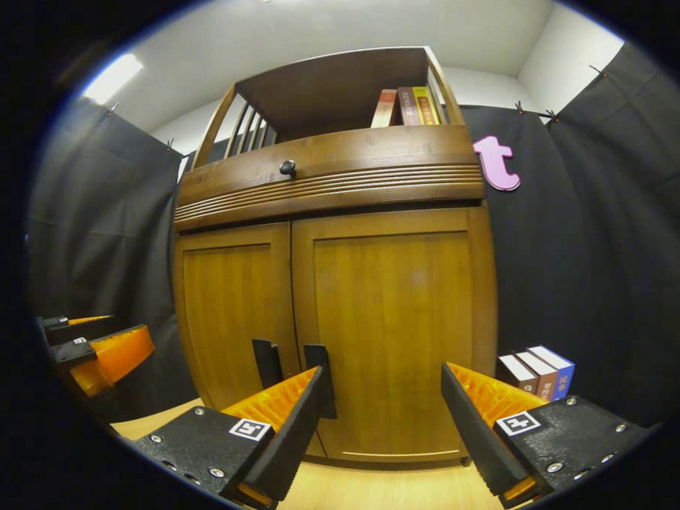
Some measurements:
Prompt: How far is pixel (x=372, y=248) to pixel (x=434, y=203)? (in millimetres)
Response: 111mm

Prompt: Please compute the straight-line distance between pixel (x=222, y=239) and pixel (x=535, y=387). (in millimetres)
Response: 623mm

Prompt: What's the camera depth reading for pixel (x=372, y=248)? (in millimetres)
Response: 320mm

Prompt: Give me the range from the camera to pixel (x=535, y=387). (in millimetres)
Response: 254mm

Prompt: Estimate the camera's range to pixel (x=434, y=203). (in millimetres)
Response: 306mm

